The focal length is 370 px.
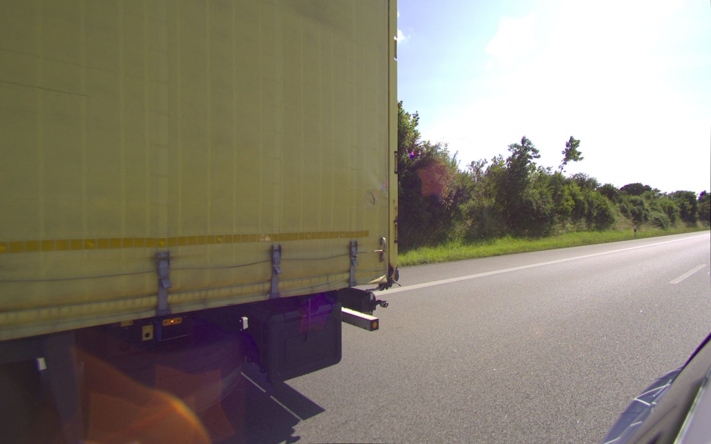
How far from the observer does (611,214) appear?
3856 cm

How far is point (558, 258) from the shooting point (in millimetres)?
14249

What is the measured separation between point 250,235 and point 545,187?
29603mm

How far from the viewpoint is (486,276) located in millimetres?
9412

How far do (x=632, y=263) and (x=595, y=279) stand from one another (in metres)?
4.72

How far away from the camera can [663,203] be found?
195 feet

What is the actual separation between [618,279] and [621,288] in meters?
1.34

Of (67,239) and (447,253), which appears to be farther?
(447,253)

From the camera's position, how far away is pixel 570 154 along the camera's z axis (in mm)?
32921

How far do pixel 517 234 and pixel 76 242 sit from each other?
25578 mm

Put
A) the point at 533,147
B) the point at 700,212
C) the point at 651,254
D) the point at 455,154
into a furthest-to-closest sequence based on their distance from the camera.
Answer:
the point at 700,212 → the point at 533,147 → the point at 455,154 → the point at 651,254

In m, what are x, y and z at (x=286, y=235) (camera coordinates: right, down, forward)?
(-0.43, 0.11, 2.44)

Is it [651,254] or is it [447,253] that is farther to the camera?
[651,254]

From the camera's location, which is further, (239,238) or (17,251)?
(239,238)

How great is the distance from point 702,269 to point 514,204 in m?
14.1

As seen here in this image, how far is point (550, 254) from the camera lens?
1554 cm

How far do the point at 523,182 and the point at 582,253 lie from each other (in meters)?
11.8

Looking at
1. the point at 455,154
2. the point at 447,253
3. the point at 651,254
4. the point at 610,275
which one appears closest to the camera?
the point at 610,275

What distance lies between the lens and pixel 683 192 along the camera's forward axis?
75780 mm

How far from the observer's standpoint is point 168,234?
2.04 metres

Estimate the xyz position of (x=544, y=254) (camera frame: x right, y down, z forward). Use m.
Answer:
(8.28, 1.50, 15.73)

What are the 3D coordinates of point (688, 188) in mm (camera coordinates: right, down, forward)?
(72390, -5976, 78858)

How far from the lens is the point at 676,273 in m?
10.0
